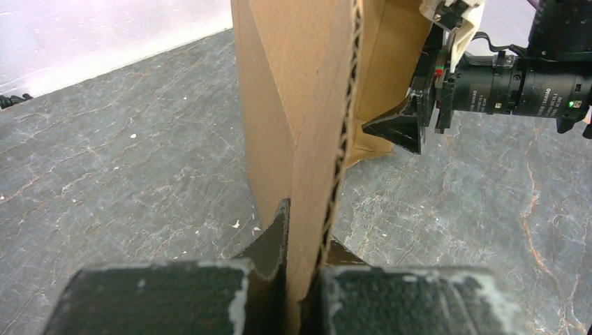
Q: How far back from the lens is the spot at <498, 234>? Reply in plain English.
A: From the lens, the spot at <498, 234> is about 0.395 m away.
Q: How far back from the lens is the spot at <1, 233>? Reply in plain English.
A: From the lens, the spot at <1, 233> is about 0.331 m away.
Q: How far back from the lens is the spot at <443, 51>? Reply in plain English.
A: From the lens, the spot at <443, 51> is about 0.279 m away.
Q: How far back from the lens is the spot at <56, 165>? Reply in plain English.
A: From the lens, the spot at <56, 165> is about 0.384 m away.
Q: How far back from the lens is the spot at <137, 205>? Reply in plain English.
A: From the lens, the spot at <137, 205> is about 0.365 m away.
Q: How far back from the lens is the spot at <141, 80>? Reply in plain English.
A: From the lens, the spot at <141, 80> is about 0.485 m away.
